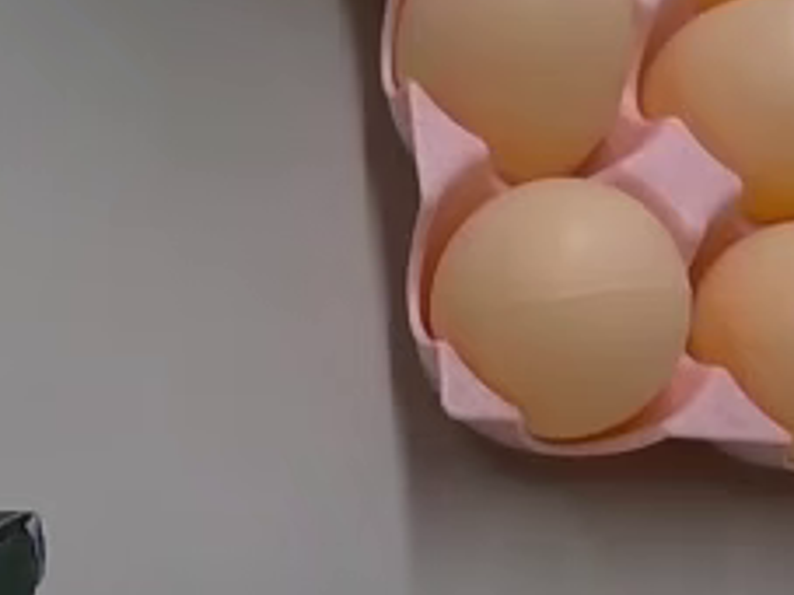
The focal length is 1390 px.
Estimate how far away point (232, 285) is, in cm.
22.4
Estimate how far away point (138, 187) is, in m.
0.227
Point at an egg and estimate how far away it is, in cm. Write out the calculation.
Location: (557, 288)
Opposite edges: (479, 210), (659, 390)
Size in pixels = sqrt((659 - 479)**2 + (390 - 210)**2) = 255 px
True size ~ 3.7 cm
Depth = focal length * true size / size in pixels = 1390 * 3.7 / 255 = 20.2 cm
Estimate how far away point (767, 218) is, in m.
0.236
